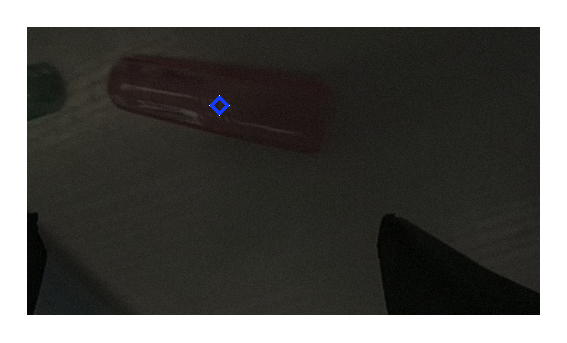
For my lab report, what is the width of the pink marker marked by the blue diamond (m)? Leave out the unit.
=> 0.026
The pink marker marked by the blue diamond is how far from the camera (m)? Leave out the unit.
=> 0.229
